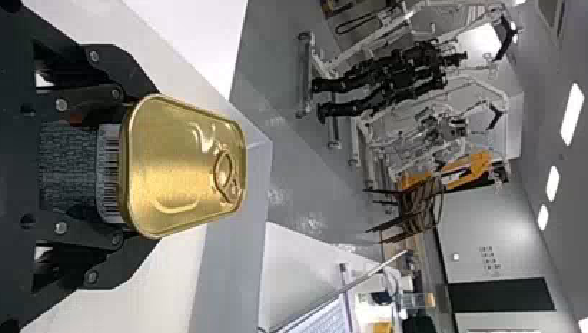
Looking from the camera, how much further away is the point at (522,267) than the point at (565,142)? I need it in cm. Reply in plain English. Around 262 centimetres deeper.
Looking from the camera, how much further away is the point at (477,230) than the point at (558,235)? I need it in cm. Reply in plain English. Around 193 centimetres deeper.
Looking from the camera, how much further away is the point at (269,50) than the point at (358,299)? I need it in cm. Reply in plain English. Around 163 centimetres deeper.
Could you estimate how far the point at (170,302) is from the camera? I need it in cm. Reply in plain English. The depth is 31 centimetres.
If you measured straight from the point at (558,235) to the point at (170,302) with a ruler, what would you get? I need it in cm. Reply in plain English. approx 783 centimetres
